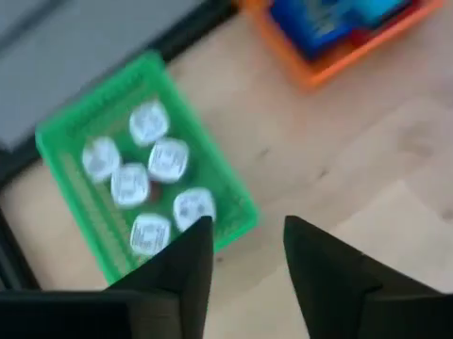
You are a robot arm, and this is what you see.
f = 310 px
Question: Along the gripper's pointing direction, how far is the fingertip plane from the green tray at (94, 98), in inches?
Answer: Roughly 5.8 inches.

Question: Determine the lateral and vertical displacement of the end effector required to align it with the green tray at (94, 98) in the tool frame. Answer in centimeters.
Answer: 10.8 centimeters left / 2.9 centimeters up.

